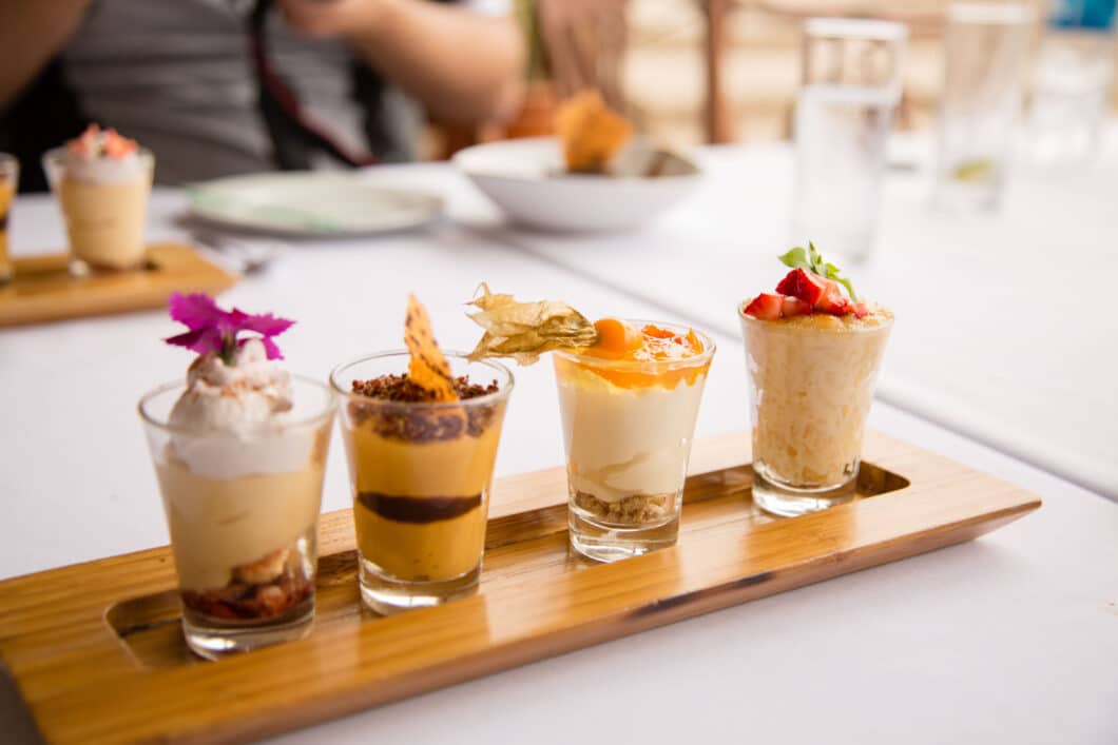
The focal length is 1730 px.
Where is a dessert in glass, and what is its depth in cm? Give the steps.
Position in the image: (241, 478)
Edge pixels: (224, 311), (250, 649)
Size in pixels = √((250 − 224)² + (649 − 311)²) = 339 px
True size ≈ 11.3 cm
Depth = focal length × true size / size in pixels = 1730 × 11.3 / 339 = 57.7 cm
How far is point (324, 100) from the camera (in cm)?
139.9
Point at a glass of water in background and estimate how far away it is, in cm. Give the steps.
Position in the image: (844, 130)
Edge pixels: (833, 253), (855, 20)
Size in pixels = √((855 − 833)² + (253 − 20)²) = 234 px
True size ≈ 13.5 cm
Depth = focal length × true size / size in pixels = 1730 × 13.5 / 234 = 99.8 cm
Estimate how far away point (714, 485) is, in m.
0.69
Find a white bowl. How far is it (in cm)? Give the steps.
Position in the image: (569, 193)
Edge pixels: (457, 164), (677, 200)
Size in pixels = √((677 − 457)² + (200 − 164)²) = 223 px
True size ≈ 13.6 cm
Depth = focal length × true size / size in pixels = 1730 × 13.6 / 223 = 105.5 cm
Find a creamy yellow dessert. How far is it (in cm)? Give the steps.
Position in the image: (811, 385)
Edge pixels: (802, 511), (813, 246)
Size in pixels = √((813 − 802)² + (511 − 246)²) = 265 px
True size ≈ 10.3 cm
Depth = focal length × true size / size in pixels = 1730 × 10.3 / 265 = 67.2 cm
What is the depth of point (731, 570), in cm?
61.6
